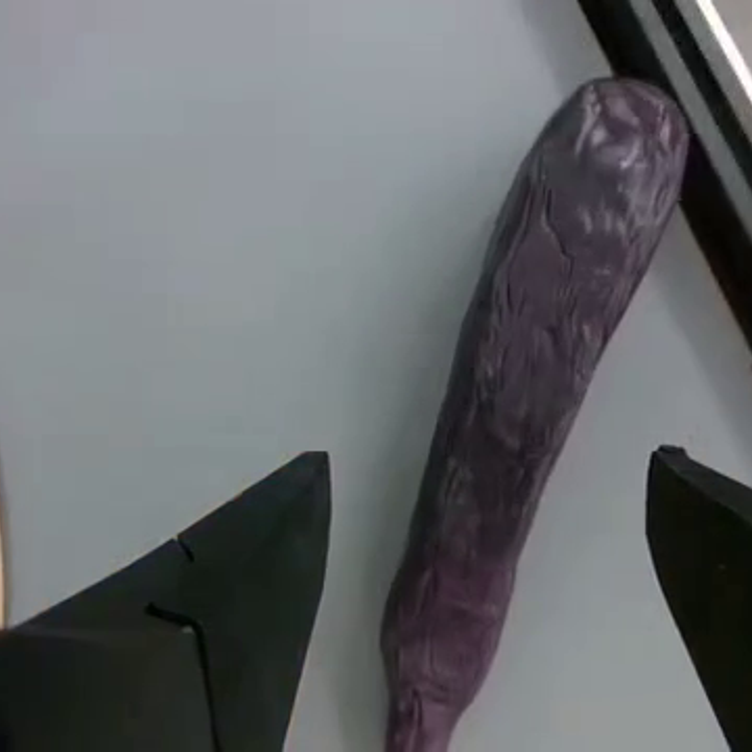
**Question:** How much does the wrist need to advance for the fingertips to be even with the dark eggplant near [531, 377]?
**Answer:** 1.4 in in the pointing direction.

